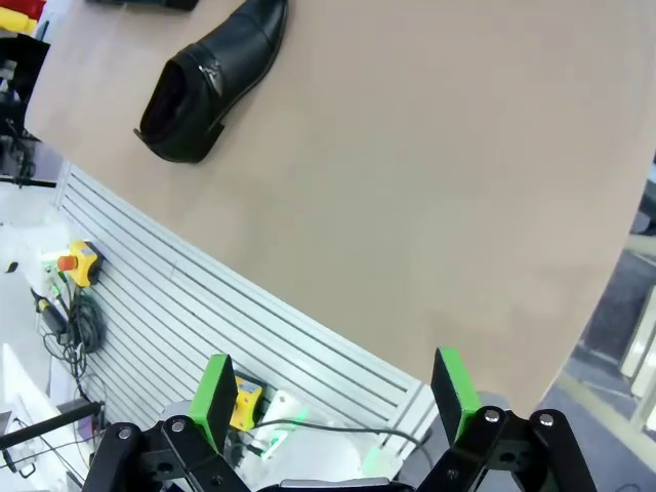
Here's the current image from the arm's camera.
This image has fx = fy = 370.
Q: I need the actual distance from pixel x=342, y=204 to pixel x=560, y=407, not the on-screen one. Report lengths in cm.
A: 123.6 cm
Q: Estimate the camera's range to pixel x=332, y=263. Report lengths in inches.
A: 16.8 in
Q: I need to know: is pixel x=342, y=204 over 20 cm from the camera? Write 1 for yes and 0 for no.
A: 1
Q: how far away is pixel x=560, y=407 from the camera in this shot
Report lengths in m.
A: 1.096 m
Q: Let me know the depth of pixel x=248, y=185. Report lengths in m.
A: 0.458 m
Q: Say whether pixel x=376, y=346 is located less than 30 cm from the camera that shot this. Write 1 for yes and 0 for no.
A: 0
